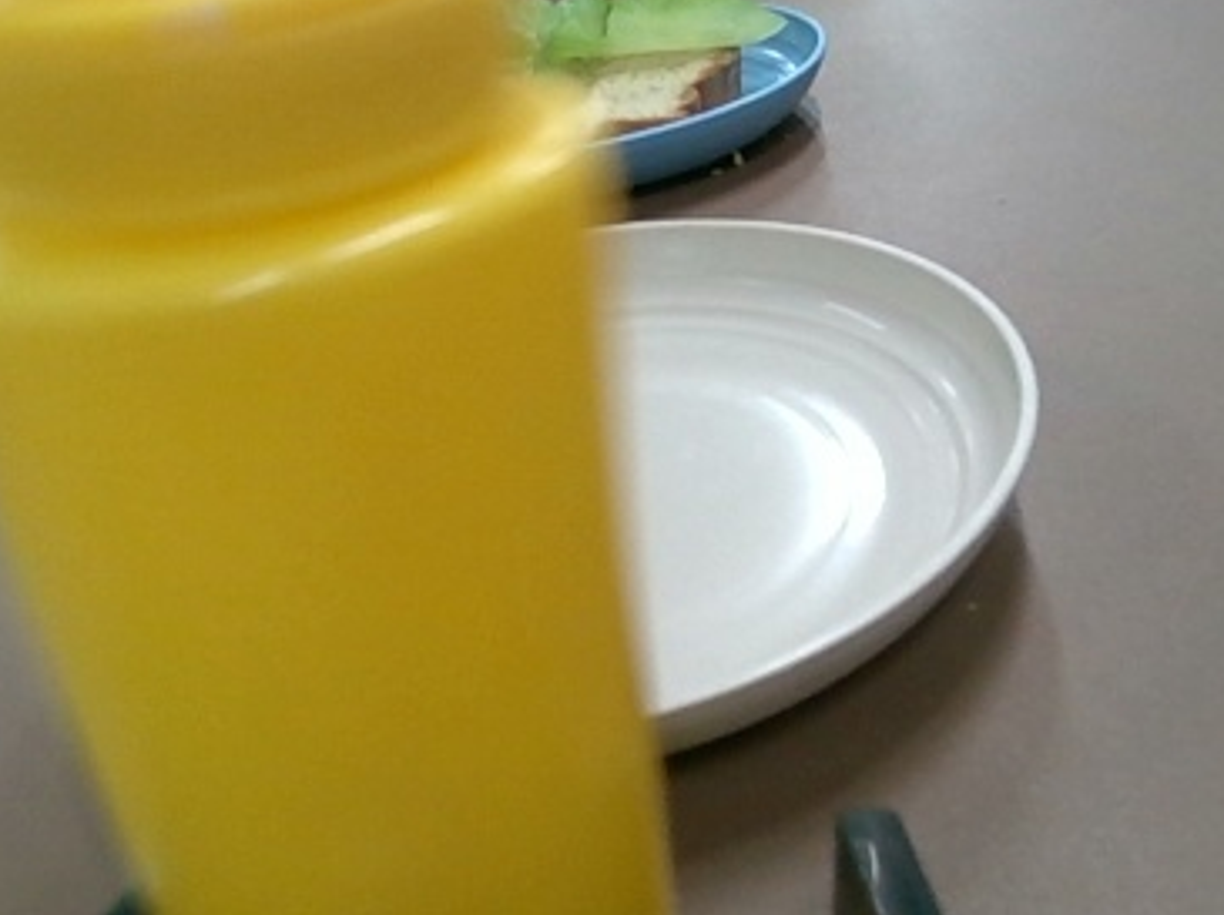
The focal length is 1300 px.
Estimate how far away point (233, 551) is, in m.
0.085
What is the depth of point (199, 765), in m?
0.095
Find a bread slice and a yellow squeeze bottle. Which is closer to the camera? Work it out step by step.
Bread slice: pixel (638, 95), depth ≈ 47.6 cm
Yellow squeeze bottle: pixel (236, 249), depth ≈ 8.4 cm
Compare the depths: 8.4 < 47.6
Answer: yellow squeeze bottle
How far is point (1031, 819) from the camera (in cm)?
19.7
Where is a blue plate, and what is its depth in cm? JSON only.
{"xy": [695, 139], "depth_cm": 43.9}
